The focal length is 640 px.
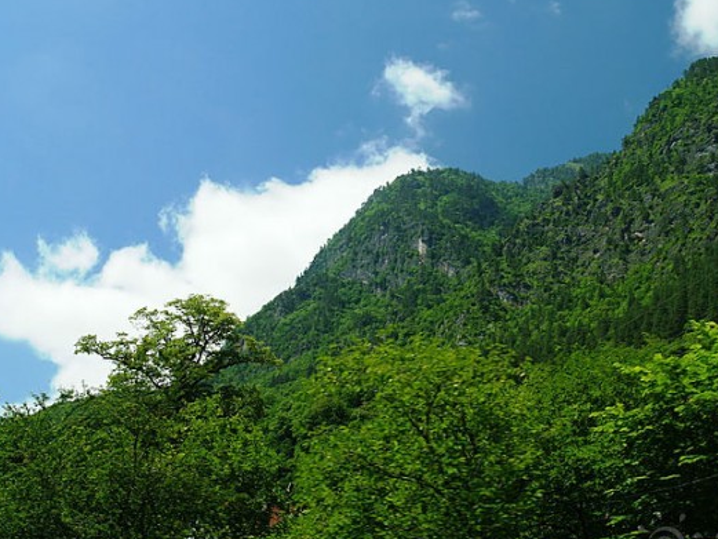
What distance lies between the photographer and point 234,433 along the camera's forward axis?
29212 mm

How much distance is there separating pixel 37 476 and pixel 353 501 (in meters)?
8.84

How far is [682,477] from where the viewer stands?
13237 mm

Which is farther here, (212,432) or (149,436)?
(212,432)

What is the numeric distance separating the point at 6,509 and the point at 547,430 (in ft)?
47.3

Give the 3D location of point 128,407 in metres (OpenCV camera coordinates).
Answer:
(-7.92, 4.76, 21.77)

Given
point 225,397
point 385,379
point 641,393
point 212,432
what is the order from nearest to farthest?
point 641,393 < point 385,379 < point 212,432 < point 225,397

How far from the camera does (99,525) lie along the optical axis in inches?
698

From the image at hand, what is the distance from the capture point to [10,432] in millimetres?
22389

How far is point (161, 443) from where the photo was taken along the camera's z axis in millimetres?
22562

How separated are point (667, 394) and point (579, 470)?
318 centimetres

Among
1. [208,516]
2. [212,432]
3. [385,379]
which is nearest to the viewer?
[385,379]

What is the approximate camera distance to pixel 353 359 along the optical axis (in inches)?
714

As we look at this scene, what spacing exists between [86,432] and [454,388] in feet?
50.8

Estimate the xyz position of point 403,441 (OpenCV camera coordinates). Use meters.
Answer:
(1.13, 4.46, 16.47)

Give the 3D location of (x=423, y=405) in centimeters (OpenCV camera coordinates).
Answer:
(165, 352, 1643)

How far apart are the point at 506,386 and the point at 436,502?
447 centimetres

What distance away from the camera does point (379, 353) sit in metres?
17.8

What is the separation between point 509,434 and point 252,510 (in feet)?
40.4

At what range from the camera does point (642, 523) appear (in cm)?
1362

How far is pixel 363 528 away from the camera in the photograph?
1598cm

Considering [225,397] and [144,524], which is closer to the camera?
[144,524]
